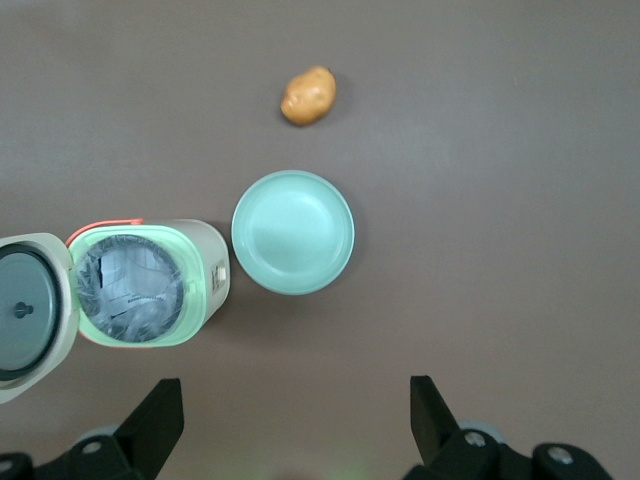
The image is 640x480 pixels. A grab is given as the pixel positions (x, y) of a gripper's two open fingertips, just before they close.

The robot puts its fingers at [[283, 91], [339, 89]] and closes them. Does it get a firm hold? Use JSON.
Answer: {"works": true}

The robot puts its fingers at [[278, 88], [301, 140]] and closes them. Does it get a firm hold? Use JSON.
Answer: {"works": false, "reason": "slips"}

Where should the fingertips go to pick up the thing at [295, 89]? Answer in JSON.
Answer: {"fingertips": [[296, 73], [323, 123]]}

